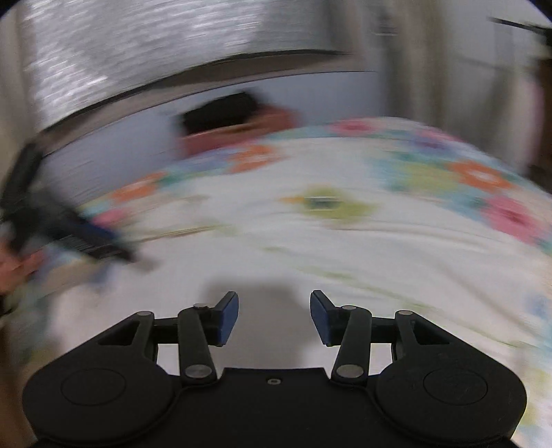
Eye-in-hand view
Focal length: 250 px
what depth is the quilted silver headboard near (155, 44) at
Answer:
72.9 centimeters
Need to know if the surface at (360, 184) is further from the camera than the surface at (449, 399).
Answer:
Yes
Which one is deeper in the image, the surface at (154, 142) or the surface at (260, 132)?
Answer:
The surface at (154, 142)
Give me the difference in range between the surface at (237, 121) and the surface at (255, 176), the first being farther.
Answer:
25.3 centimeters
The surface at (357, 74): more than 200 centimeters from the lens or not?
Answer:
No
